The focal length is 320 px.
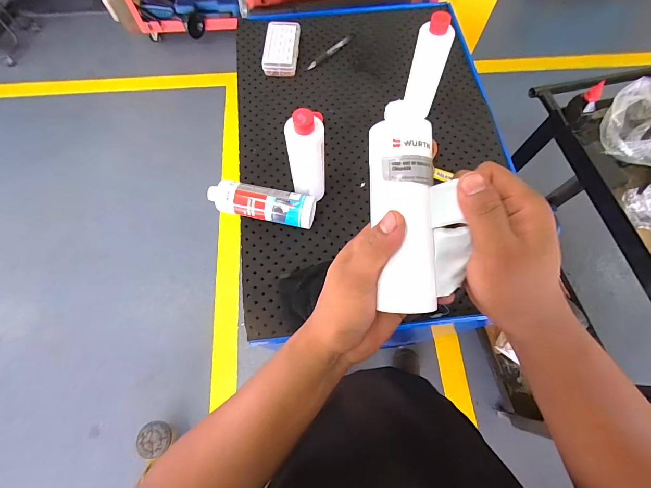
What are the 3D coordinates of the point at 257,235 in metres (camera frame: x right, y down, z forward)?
(-0.108, -0.013, 0.505)

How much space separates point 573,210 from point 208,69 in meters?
2.180

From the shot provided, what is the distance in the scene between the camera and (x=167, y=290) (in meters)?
1.445

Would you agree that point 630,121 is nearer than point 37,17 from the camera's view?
Yes

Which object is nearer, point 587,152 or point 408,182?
point 408,182

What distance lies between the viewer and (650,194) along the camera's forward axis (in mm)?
639

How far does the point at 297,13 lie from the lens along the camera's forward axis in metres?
0.713

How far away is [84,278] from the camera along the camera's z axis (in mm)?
1547

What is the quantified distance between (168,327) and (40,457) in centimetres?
65.0

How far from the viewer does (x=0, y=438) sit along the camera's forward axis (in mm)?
1264

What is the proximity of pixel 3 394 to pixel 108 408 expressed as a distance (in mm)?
507

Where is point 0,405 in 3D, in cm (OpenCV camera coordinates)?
(-134.8, 66.9, 132.0)

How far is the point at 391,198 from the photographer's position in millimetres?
239

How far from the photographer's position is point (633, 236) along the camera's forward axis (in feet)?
2.114

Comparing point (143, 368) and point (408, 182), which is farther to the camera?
point (143, 368)

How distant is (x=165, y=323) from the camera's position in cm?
141.2

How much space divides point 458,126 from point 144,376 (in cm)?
147.1

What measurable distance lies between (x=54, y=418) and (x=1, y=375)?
36.8cm

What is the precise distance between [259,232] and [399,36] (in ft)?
1.650

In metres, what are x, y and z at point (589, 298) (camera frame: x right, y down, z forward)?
(1.138, 0.234, 1.369)

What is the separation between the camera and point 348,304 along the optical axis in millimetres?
241

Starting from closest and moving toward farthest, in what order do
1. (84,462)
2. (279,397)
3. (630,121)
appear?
(279,397)
(630,121)
(84,462)

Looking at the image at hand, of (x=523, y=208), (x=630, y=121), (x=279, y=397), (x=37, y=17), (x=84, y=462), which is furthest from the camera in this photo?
(x=37, y=17)
